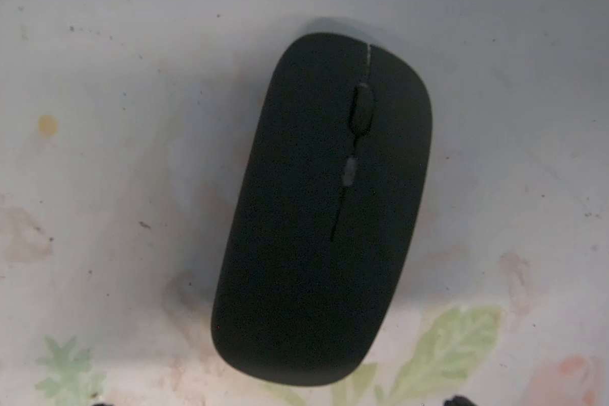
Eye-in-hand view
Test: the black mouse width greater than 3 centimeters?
Yep.
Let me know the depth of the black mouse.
Roughly 10.6 centimeters.
